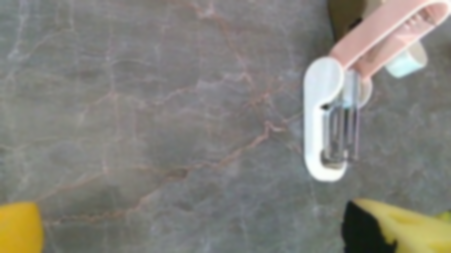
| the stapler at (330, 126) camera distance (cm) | 20 |
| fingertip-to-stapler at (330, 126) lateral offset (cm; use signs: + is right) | +8 |
